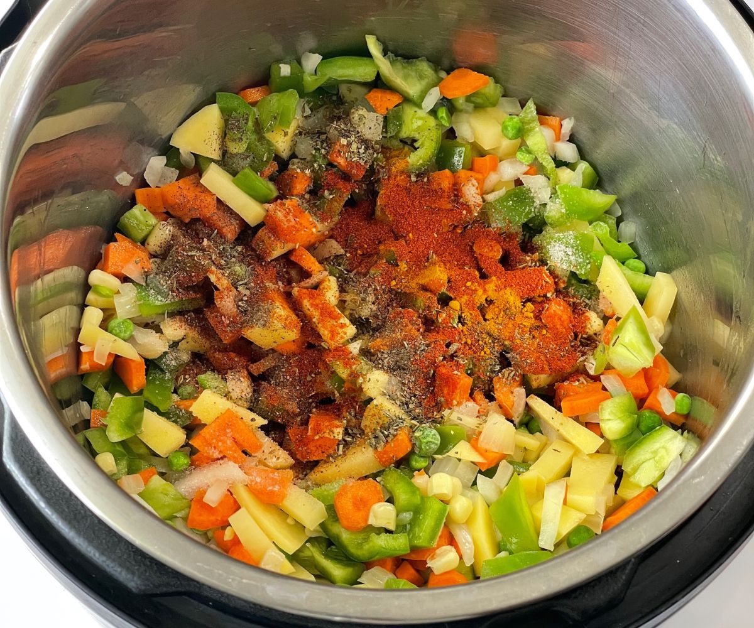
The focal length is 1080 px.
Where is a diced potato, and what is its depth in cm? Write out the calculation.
Pixel: (220, 406)
Edge pixels: (193, 402), (266, 419)
Span in pixels = √((266 - 193)² + (419 - 402)²) = 75 px
Physical span ≈ 2.6 cm
Distance from the camera = focal length · physical span / span in pixels = 1080 · 2.6 / 75 = 37.4 cm
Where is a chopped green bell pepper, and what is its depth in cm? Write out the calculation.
Pixel: (515, 518)
Edge pixels: (511, 476), (523, 551)
Span in pixels = √((523 - 511)² + (551 - 476)²) = 76 px
Physical span ≈ 2.5 cm
Distance from the camera = focal length · physical span / span in pixels = 1080 · 2.5 / 76 = 35.5 cm
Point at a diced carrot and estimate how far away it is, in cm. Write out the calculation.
Pixel: (227, 438)
Edge pixels: (193, 436), (261, 442)
Span in pixels = √((261 - 193)² + (442 - 436)²) = 68 px
Physical span ≈ 2.3 cm
Distance from the camera = focal length · physical span / span in pixels = 1080 · 2.3 / 68 = 36.5 cm
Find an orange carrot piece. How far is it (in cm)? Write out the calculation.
Pixel: (629, 508)
Edge pixels: (602, 529), (653, 489)
Span in pixels = √((653 - 602)² + (529 - 489)²) = 65 px
Physical span ≈ 2.2 cm
Distance from the camera = focal length · physical span / span in pixels = 1080 · 2.2 / 65 = 36.6 cm
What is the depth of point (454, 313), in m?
0.402
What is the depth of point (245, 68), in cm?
41.9
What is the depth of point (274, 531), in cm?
35.2
